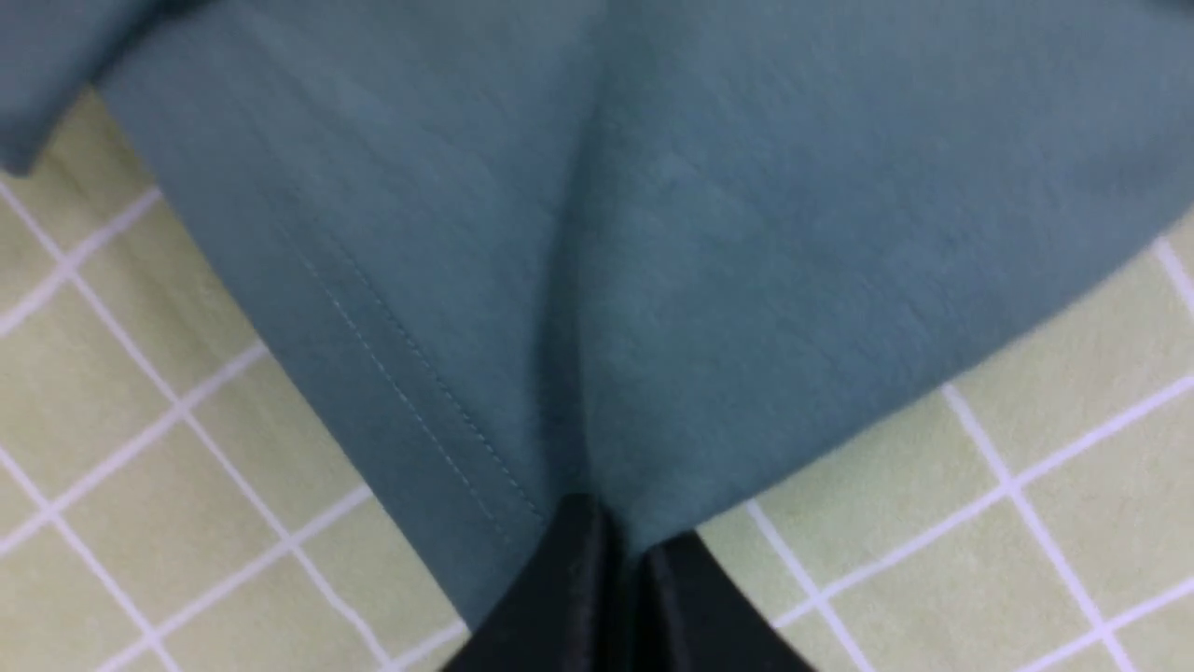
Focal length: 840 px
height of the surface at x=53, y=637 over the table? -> 0.0 centimetres
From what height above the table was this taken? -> 17.6 centimetres
